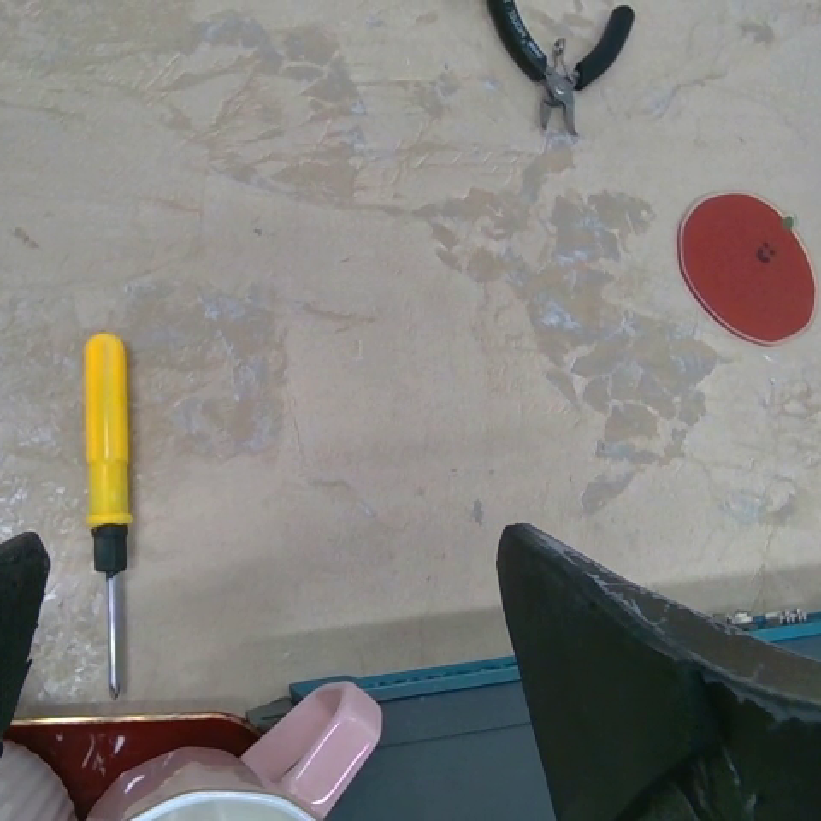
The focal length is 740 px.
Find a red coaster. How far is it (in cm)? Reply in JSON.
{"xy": [746, 265], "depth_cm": 39.4}
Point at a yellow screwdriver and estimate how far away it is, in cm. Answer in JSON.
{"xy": [106, 430], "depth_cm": 30.2}
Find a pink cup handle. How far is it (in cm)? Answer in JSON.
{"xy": [325, 753], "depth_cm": 21.3}
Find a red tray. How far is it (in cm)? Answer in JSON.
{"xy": [127, 744], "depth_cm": 27.7}
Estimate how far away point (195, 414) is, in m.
0.324
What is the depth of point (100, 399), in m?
0.304
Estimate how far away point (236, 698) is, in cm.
30.2
